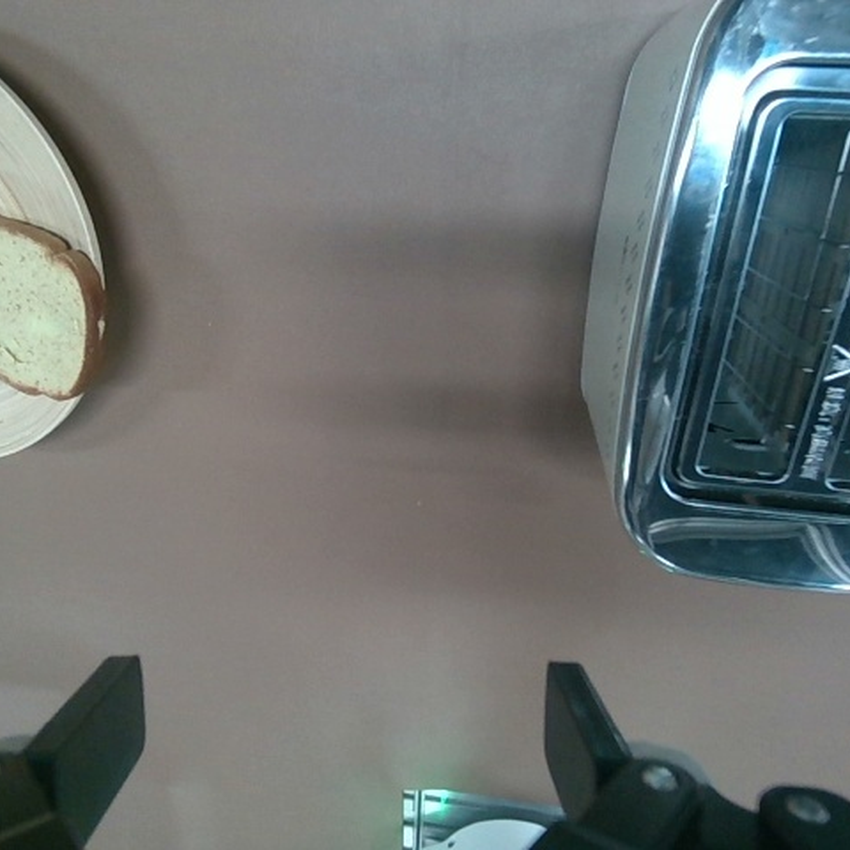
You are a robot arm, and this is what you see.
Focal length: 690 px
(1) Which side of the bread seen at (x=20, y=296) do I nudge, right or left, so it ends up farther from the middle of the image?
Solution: Right.
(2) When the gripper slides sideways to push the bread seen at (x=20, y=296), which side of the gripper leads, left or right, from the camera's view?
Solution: Left.
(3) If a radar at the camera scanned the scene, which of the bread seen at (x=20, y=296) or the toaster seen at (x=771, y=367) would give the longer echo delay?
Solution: The bread.
